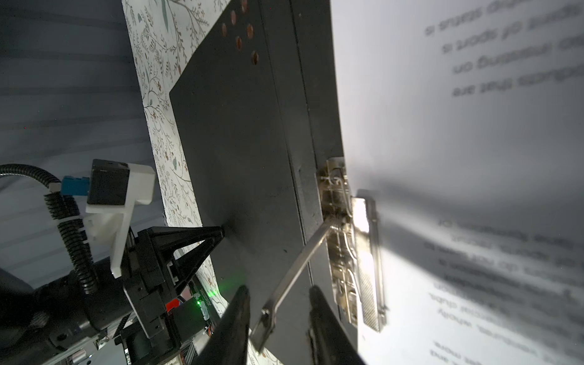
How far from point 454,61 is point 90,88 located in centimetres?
59.5

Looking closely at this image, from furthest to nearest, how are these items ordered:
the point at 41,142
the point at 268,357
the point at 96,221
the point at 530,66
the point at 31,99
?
the point at 41,142 → the point at 31,99 → the point at 268,357 → the point at 96,221 → the point at 530,66

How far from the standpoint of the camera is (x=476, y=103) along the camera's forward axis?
0.067 m

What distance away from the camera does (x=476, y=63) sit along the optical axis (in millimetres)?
65

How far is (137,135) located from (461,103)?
61.5cm

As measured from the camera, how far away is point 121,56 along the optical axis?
421mm

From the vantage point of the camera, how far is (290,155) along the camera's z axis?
134 millimetres

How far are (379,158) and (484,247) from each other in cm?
4.4

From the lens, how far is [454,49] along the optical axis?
0.221 feet

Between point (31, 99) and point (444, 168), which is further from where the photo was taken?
point (31, 99)

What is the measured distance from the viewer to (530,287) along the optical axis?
0.070 metres

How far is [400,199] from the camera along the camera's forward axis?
91mm

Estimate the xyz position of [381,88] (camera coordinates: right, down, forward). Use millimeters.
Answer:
(35, -35, 85)

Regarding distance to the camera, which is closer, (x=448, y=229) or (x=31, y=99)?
(x=448, y=229)

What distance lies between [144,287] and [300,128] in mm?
180

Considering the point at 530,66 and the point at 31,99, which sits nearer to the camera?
the point at 530,66

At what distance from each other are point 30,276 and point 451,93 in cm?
80.1

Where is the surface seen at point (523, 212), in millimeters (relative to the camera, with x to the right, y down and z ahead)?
(69, 8, 67)

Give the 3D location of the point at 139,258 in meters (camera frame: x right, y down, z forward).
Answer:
(-0.141, 0.065, 0.188)

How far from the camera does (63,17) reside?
13.73 inches

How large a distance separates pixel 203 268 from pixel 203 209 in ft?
0.512

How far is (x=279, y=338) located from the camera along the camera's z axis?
0.703 ft

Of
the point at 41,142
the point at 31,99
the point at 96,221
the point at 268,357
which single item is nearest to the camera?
the point at 96,221
